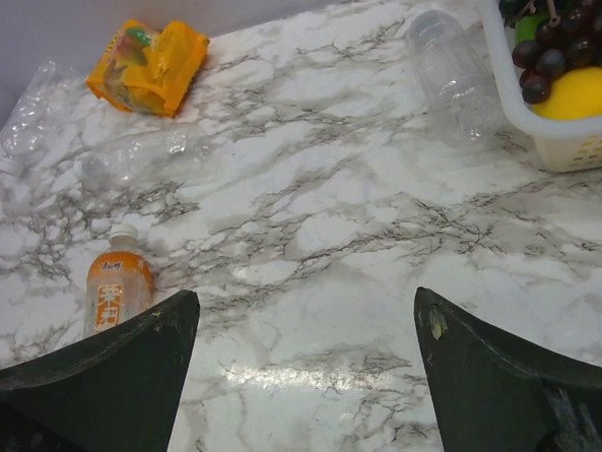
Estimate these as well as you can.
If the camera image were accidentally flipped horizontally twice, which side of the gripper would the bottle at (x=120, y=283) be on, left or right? Left
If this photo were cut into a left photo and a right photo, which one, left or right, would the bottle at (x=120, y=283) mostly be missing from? Right
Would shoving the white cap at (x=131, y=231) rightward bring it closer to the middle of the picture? Yes
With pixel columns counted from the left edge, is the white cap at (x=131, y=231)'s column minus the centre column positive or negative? Negative
